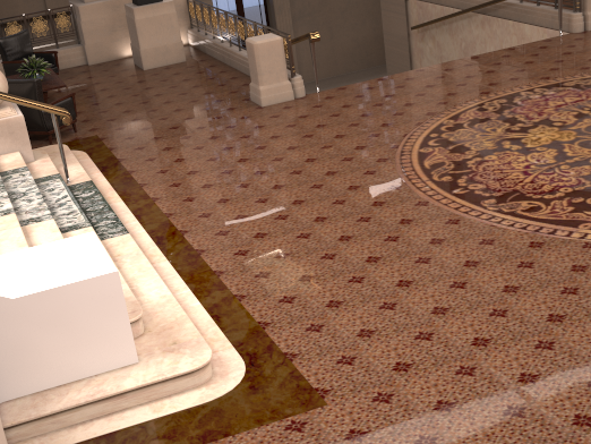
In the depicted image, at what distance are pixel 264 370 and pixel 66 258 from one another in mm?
1500

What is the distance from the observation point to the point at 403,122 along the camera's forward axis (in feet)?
36.9

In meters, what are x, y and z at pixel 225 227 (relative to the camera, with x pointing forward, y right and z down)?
(8.96, -0.63, 0.05)

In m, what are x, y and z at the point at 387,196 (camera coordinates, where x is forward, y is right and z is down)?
(9.15, 0.84, -0.23)

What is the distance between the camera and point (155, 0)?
51.5 ft

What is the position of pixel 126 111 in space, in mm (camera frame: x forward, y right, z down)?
(13456, -2278, -1479)

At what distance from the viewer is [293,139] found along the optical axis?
11197mm

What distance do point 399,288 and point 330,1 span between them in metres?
19.4

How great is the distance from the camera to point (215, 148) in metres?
11.3

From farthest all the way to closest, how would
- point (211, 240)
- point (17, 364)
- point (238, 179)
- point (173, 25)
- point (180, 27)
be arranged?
point (180, 27), point (173, 25), point (238, 179), point (211, 240), point (17, 364)

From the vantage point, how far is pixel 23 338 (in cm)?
614

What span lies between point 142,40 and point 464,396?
11.0m

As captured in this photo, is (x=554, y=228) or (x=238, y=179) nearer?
(x=554, y=228)

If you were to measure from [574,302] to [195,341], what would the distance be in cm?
258

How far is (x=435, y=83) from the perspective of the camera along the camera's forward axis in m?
12.6

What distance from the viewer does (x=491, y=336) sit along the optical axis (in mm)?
6493

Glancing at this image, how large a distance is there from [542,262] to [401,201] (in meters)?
1.85

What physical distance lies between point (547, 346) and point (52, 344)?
10.2ft

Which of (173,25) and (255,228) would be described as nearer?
(255,228)

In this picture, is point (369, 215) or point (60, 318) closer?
point (60, 318)

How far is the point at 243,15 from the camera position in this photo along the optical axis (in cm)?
2489

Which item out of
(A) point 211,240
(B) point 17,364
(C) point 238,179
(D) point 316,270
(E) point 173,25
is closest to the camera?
(B) point 17,364

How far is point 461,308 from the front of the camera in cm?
691
